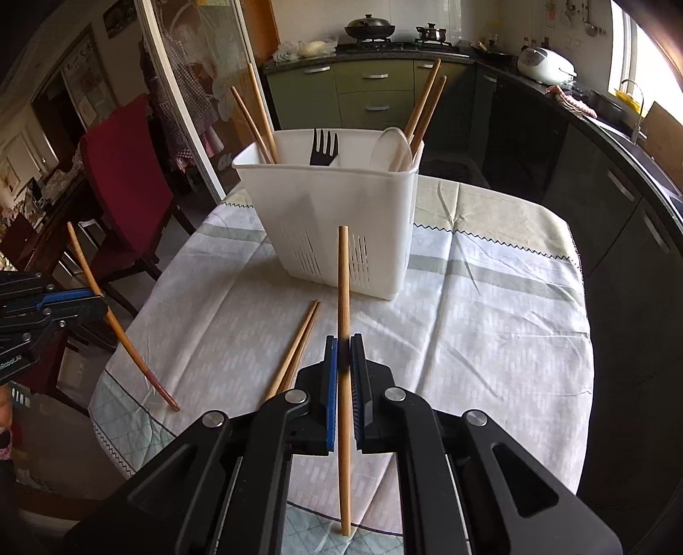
Question: Calculate the distance from the spot at pixel (416, 65) to the white utensil caddy located at (342, 214). (Unit: mm) Number only.
Answer: 1562

Question: Can you tell how far the white utensil caddy located at (342, 214) is from the camera, in mm? Number only.
Answer: 189

Question: depth check: the spot at pixel (124, 301) vs the black fork located at (325, 147), which is farther
Answer: spot at pixel (124, 301)

Question: What's the camera's distance to the spot at pixel (227, 267), in mm? Number only.
Answer: 339

